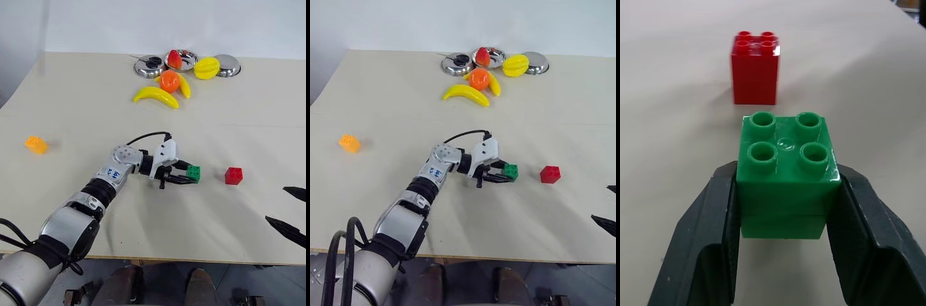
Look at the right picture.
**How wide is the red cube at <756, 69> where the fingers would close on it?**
Roughly 3.2 cm

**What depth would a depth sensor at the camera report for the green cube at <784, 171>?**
Roughly 7.9 cm

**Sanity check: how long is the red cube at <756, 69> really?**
Roughly 4.9 cm

